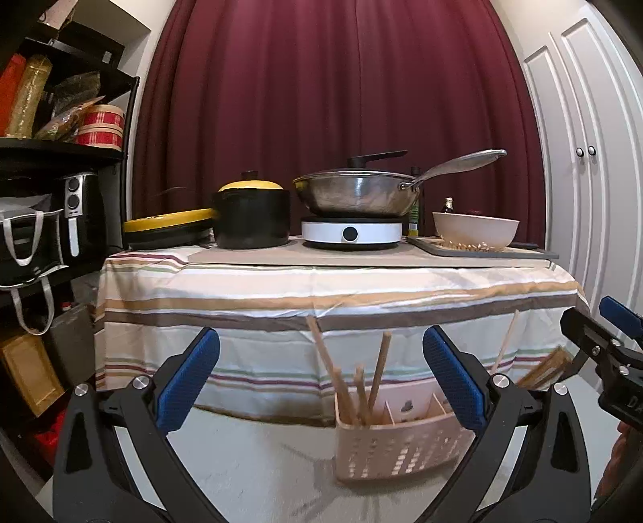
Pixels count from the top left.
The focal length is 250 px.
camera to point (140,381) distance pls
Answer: 64 mm
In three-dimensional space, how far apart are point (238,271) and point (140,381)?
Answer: 413 mm
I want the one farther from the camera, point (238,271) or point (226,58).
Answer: point (226,58)
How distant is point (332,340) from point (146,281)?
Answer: 431 mm
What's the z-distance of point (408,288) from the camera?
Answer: 410 mm
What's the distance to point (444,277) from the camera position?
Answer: 418 mm
